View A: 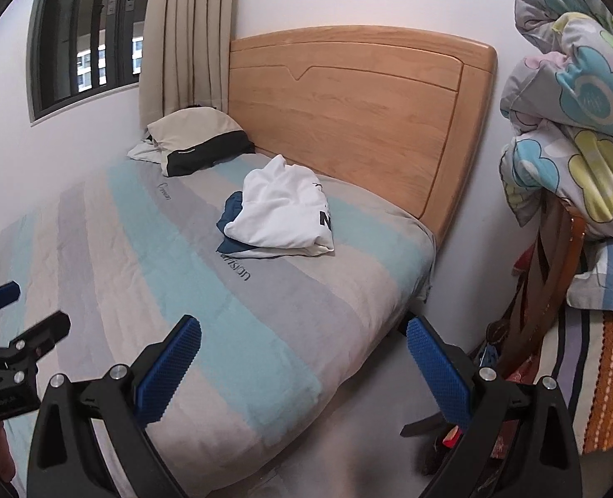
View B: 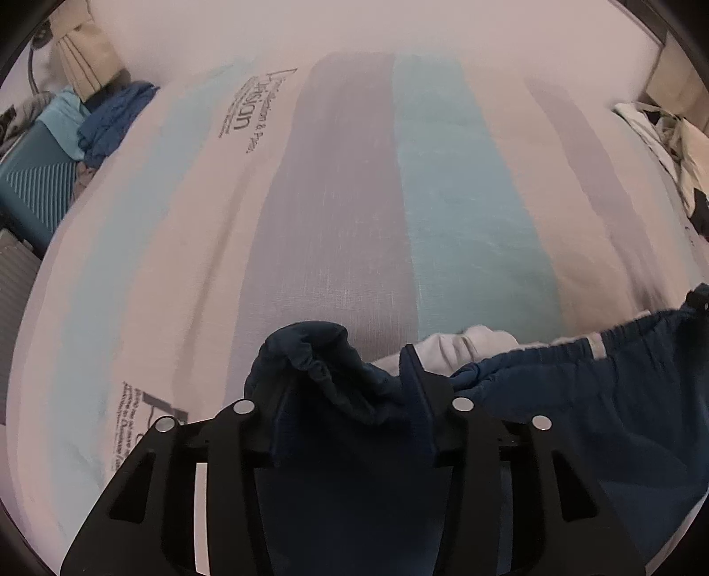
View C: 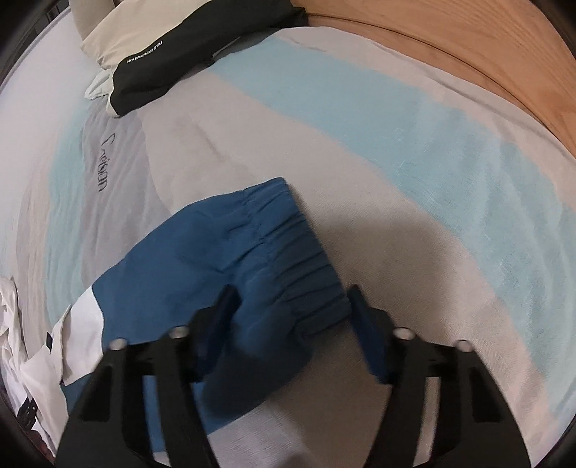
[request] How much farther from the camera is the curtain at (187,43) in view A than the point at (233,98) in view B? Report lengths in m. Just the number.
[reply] 0.502
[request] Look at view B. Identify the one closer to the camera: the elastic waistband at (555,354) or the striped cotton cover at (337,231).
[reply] elastic waistband
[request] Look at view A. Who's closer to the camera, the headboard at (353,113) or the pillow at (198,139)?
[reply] headboard
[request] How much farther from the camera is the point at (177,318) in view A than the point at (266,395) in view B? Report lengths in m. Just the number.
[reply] 0.331
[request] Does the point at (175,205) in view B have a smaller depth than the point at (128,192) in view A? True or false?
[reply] true
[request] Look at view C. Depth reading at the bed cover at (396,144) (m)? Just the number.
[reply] 0.162
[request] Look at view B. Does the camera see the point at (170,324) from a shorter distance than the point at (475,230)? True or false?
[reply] true
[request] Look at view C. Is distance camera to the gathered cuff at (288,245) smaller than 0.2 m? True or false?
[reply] true
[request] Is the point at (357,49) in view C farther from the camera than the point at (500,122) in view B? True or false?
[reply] false
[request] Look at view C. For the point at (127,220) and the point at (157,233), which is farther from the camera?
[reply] point at (127,220)
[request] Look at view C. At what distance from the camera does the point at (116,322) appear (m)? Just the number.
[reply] 0.123
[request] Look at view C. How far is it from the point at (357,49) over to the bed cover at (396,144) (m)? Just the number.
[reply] 0.210
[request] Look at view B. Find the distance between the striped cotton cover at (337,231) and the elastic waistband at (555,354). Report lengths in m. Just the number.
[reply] 0.214
